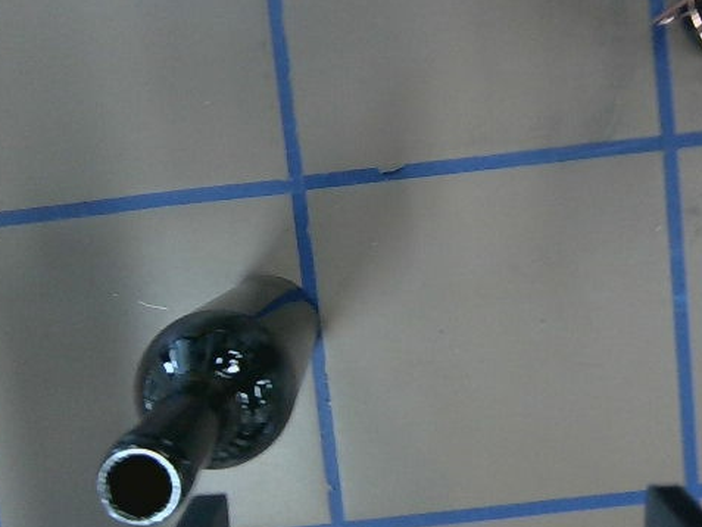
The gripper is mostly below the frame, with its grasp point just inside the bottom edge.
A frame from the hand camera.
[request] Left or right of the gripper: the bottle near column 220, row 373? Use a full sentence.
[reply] For alignment with the bottle near column 220, row 373, the direction of travel is left.
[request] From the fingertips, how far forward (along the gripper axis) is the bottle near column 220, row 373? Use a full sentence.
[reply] Looking down the gripper's axis, the fingertips are behind the bottle near column 220, row 373 by 0.128 metres.
